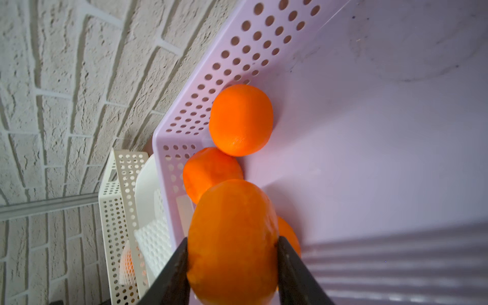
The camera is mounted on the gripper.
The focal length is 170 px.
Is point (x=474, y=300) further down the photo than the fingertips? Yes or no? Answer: yes
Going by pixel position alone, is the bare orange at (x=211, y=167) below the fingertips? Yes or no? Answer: no
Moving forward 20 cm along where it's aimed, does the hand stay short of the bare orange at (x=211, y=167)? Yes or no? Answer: no
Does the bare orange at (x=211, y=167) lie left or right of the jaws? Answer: left
